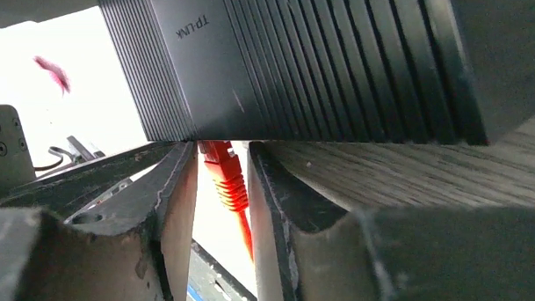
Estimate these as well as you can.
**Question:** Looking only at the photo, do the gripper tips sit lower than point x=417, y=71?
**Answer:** Yes.

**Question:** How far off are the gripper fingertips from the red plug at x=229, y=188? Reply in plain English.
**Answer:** Distance from the fingertips to the red plug at x=229, y=188: 0.017 m.

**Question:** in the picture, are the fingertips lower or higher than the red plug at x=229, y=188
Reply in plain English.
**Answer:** In the picture, the fingertips appear higher than the red plug at x=229, y=188.

